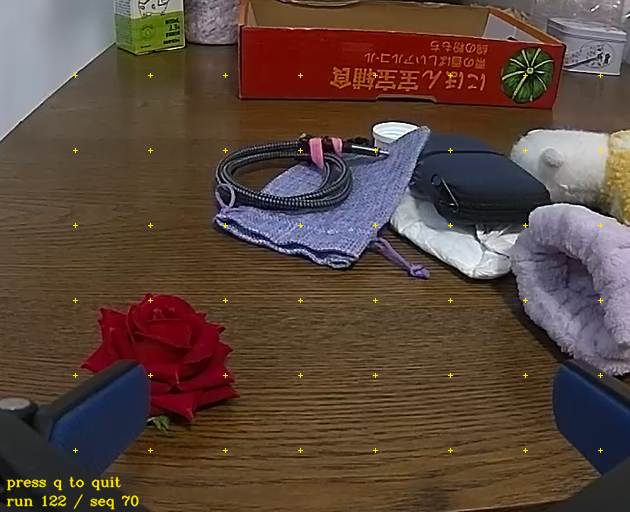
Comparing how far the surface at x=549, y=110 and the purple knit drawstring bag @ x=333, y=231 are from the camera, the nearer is the purple knit drawstring bag @ x=333, y=231.
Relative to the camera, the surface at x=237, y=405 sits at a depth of 249 mm.
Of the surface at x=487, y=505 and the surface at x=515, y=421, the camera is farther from the surface at x=515, y=421.
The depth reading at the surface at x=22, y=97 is 941 mm.
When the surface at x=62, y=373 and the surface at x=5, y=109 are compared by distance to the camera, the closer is the surface at x=62, y=373.
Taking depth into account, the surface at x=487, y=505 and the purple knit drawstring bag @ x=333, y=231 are 184 mm apart.
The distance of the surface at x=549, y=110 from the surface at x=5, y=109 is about 840 mm.
